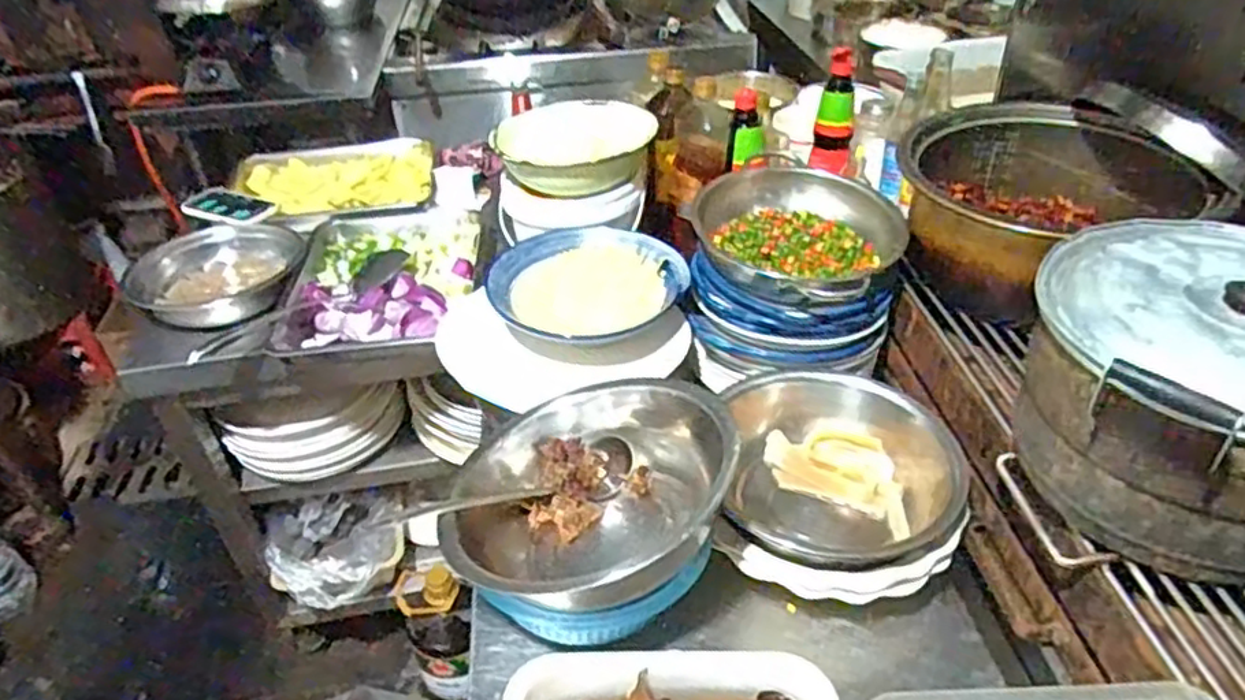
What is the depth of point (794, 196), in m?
1.002
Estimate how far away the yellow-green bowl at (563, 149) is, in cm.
118.2
